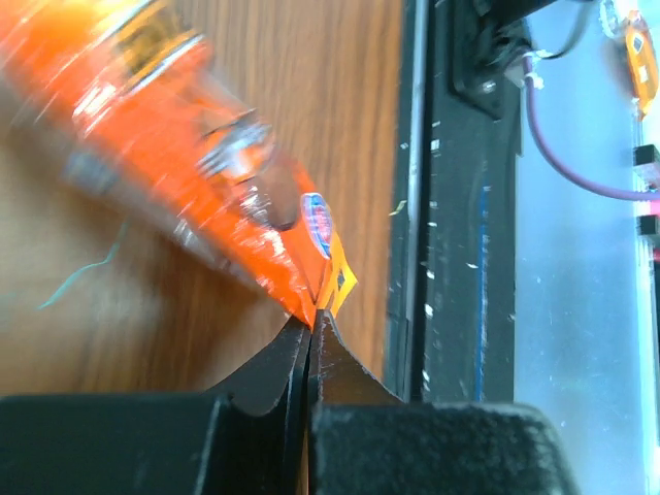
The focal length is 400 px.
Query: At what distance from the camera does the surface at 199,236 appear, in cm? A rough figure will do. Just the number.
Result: 12
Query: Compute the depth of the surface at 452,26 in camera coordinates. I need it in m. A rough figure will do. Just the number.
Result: 0.30
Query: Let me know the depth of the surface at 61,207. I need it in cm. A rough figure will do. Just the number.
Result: 14
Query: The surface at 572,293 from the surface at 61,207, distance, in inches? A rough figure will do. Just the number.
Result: 18
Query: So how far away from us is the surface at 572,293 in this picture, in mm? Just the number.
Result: 422
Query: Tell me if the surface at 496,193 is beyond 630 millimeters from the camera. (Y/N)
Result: N
